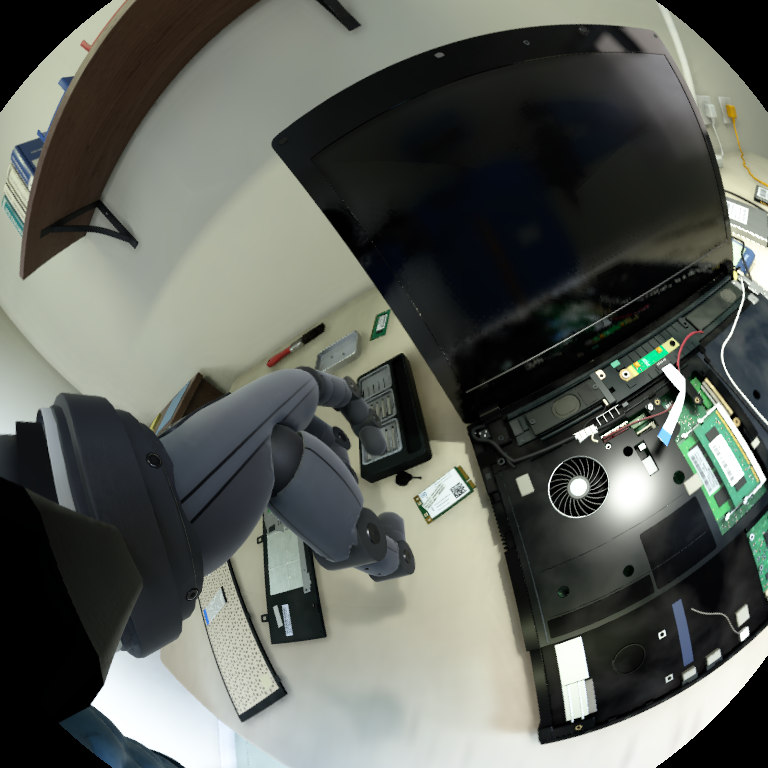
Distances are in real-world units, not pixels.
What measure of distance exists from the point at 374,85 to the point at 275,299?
1.828ft

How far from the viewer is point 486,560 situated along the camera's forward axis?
17.0 centimetres

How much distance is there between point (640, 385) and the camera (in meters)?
0.150

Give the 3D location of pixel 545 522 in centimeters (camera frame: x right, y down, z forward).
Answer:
(10.4, 8.9, 14.7)

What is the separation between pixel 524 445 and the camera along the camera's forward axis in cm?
19.0

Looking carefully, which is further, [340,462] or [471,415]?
[471,415]

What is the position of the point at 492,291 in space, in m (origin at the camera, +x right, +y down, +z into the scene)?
(0.071, -0.060, 0.168)

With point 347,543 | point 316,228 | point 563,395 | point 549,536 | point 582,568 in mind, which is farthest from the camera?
point 316,228

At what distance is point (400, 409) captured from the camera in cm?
29.7

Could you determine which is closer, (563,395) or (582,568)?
(582,568)

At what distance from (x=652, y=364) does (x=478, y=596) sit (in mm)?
218

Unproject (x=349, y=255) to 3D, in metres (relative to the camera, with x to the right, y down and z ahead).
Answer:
(-0.070, -0.261, 0.532)

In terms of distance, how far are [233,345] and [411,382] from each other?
1.928ft

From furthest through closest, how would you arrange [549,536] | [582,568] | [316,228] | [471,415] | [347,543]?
[316,228]
[471,415]
[549,536]
[582,568]
[347,543]

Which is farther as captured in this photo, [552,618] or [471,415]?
[471,415]

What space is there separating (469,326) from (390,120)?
0.470 feet

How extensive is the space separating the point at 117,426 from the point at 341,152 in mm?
171

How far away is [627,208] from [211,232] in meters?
0.672

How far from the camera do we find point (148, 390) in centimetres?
82.0

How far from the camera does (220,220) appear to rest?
1.475 ft

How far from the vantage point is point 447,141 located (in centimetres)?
11.9

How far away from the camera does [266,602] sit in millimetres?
236

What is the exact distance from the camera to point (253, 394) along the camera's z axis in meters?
0.087
